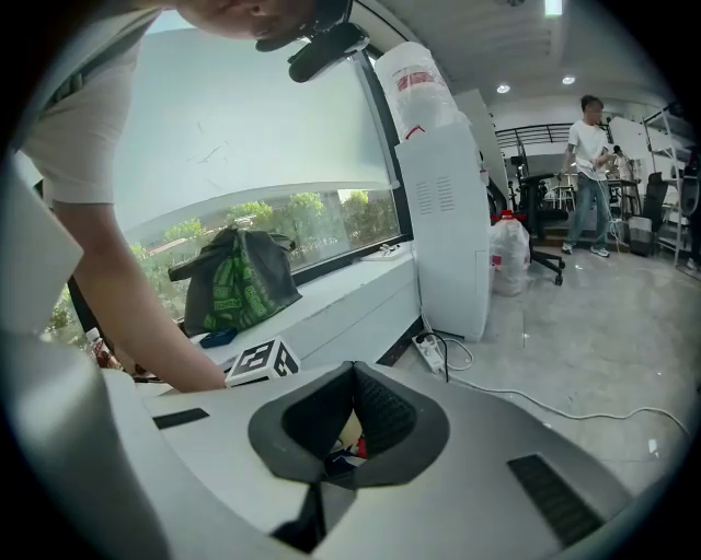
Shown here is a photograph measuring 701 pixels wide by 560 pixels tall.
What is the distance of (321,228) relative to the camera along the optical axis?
81.1 centimetres

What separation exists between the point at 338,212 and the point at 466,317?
2.660 feet

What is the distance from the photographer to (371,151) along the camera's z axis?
0.970 meters

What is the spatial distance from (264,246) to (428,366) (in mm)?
735

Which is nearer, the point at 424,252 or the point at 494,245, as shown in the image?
the point at 424,252

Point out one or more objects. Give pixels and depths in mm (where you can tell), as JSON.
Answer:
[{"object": "person", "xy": [592, 164]}, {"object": "long white ledge", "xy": [340, 290], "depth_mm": 497}, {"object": "wide window", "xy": [263, 119]}]

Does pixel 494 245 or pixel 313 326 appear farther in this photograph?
pixel 494 245

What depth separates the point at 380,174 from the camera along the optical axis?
1.041m

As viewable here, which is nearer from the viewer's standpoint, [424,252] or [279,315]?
[279,315]

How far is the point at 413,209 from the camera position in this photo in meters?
0.605

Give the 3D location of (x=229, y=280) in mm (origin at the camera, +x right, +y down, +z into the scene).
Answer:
(-314, 5, 359)

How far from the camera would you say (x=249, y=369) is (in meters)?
0.141

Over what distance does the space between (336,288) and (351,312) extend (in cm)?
9.9

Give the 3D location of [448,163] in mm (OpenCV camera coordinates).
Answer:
(318, -387, 442)

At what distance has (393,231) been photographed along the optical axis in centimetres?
121.1

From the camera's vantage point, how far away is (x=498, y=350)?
0.514 m

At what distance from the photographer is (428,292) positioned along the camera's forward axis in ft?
2.304

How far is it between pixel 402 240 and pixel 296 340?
1.011m
